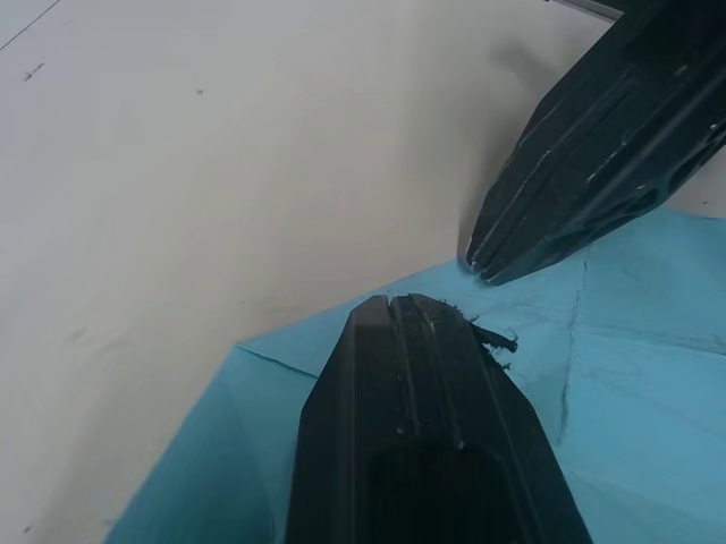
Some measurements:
[request] What depth would a depth sensor at the camera report for the point at (x=553, y=270)? Measure in metres.
[reply] 0.104 meters
[request] Less than 0.2 meters between the lens and the point at (x=488, y=239)? Answer yes or no.
[reply] yes
[request] What distance is the point at (x=540, y=384) from the camera at? Measure in metres.
[reply] 0.087 meters
[request] Depth of the point at (x=504, y=349) from the viewer? Measure in metres.
[reply] 0.091 meters
